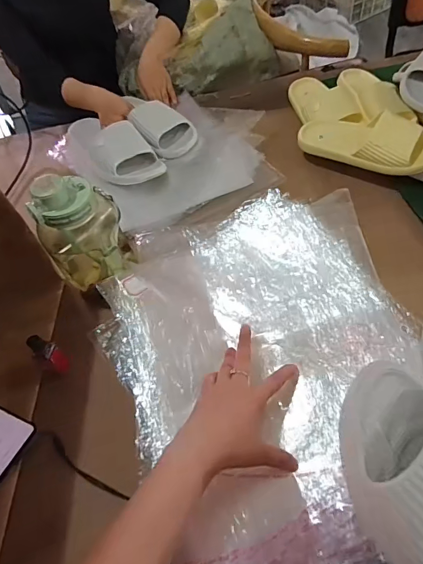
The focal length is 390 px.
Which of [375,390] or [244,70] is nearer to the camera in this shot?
[375,390]

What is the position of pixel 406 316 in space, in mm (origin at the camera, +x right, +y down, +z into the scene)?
(254, 43, 487)

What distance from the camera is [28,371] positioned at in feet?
1.87

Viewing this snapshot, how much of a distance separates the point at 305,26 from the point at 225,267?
2.33 meters

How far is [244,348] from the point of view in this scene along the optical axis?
49.0 centimetres

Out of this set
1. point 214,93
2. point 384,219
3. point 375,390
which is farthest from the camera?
point 214,93

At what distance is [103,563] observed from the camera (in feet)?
1.09

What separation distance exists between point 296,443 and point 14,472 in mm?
339

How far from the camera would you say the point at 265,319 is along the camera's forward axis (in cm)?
54.0

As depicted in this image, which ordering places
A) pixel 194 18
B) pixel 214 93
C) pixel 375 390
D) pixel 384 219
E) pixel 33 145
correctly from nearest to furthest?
pixel 375 390
pixel 384 219
pixel 33 145
pixel 214 93
pixel 194 18

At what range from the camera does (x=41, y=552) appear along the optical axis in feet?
1.55

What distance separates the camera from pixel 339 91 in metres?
0.82

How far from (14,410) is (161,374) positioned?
20.0cm

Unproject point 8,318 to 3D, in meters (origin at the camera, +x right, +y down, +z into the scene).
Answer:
(-0.300, 0.051, 0.607)

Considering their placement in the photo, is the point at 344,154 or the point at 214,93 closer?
the point at 344,154

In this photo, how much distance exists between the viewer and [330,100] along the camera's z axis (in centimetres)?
80.5

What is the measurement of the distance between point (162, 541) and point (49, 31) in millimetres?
1075

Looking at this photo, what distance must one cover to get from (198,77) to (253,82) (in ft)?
0.46

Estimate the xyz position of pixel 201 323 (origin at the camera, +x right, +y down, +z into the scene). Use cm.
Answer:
(-1.2, 5.6, 55.0)

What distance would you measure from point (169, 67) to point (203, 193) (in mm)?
471

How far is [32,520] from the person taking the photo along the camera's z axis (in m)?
0.48

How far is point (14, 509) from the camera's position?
0.49 metres

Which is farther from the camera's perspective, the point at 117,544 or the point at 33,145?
the point at 33,145
